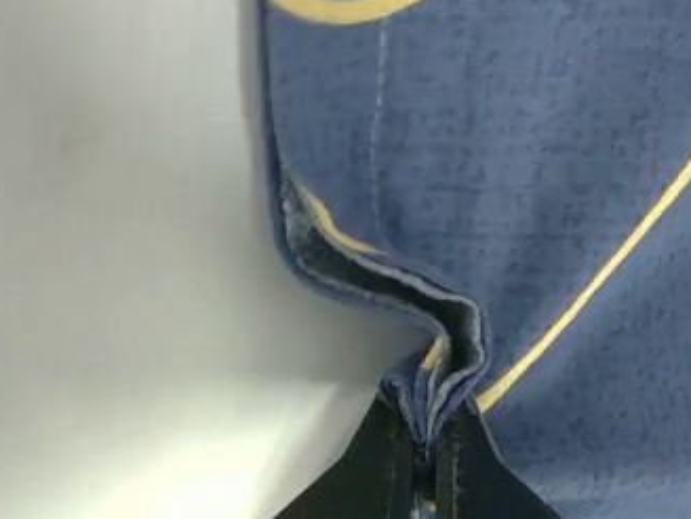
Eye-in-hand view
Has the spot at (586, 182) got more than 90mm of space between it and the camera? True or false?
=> true
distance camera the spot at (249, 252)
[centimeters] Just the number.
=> 13.0
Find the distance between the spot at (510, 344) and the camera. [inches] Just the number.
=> 5.8
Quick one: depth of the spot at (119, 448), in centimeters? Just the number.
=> 13.8
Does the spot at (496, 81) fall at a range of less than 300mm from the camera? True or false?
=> true
